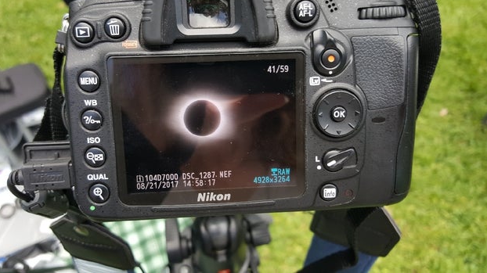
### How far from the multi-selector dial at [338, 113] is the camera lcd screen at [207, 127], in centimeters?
4.9 centimeters

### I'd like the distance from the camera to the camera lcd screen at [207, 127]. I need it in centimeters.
30.0 centimeters

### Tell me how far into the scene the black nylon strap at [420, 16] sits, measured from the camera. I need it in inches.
11.8 inches

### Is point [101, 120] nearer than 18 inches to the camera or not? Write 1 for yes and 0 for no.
1

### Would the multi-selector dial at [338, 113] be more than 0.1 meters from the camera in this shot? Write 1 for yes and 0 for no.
1

